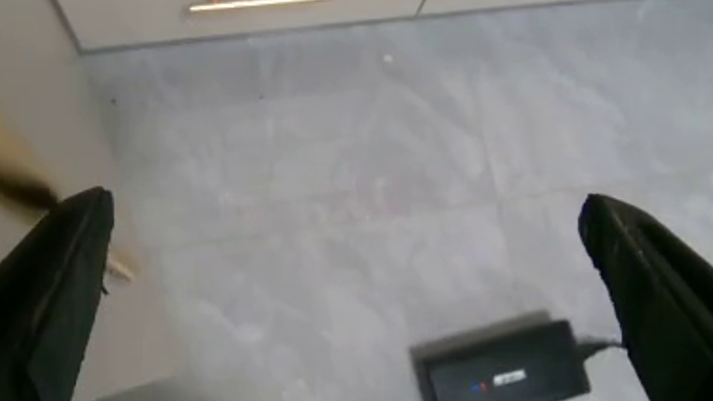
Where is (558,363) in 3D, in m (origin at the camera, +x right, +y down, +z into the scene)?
(0.261, 0.215, 0.832)

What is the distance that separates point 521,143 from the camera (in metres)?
0.911

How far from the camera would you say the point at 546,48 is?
3.130ft

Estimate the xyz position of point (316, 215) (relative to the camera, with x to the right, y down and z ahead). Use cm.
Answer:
(-5.5, 2.0, 82.8)

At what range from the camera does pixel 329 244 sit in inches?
32.45

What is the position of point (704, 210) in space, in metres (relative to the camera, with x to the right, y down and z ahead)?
(0.509, 0.015, 0.960)

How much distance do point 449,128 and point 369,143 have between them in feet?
0.387

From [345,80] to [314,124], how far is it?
0.255 ft

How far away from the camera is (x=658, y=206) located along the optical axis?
37.45 inches

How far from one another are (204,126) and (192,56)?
9.8 cm

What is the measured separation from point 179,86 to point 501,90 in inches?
17.84

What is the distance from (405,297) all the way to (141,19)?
1.533 feet

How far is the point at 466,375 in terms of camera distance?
80.1 cm

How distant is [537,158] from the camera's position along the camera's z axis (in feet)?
2.990

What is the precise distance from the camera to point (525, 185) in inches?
35.38

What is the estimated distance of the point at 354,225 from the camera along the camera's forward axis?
0.836 metres

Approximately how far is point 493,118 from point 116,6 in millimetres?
536

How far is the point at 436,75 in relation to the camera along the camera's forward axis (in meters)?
0.905
